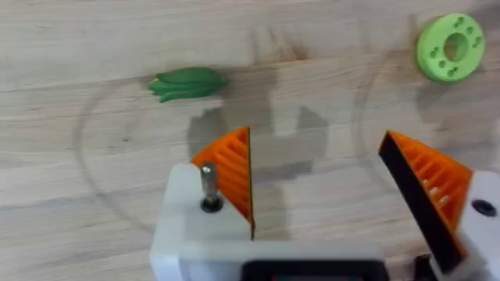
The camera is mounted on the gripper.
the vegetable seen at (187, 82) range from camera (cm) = 35.9
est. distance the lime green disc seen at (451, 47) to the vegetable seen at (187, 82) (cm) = 37.3
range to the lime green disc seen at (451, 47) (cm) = 40.4
